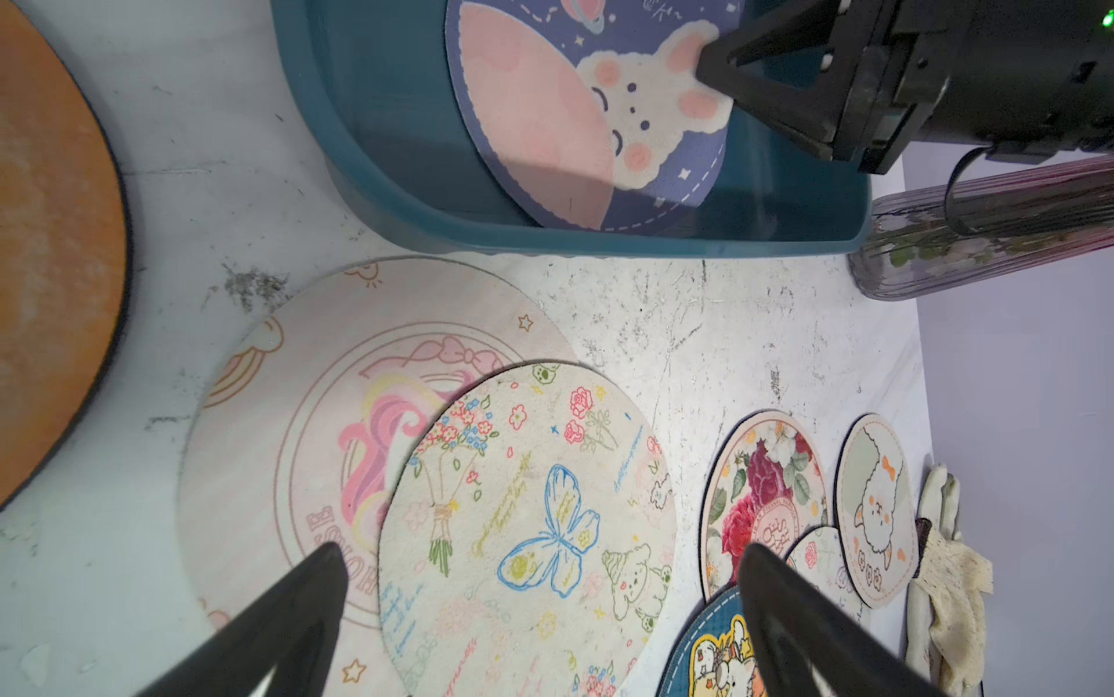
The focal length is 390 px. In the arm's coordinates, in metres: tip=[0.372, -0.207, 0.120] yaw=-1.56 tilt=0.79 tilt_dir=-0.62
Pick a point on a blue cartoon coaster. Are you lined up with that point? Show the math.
Blue cartoon coaster: at (597, 126)
Where the gripper would land if lowered vertically: (440, 488)
Gap right in the picture ≈ 0.082 m
Gap up in the picture ≈ 0.188 m
Picture right, in the arm's axes = (cos(yaw), sin(yaw)) = (cos(-1.56), sin(-1.56)) = (0.011, -1.000)
Picture up, in the arm's axes = (-sin(yaw), cos(yaw)) = (1.000, 0.011)
Move = gap right × picture right + gap up × picture up = 0.082 × (0.011, -1.000) + 0.188 × (1.000, 0.011) = (0.189, -0.080) m
Goal = tip + move = (0.372, -0.207) + (0.189, -0.080) = (0.561, -0.287) m
Length of the move = √(0.189² + (-0.080)²) = 0.205 m
Lined up (within 0.02 m)? 0.205 ≥ 0.02, so no
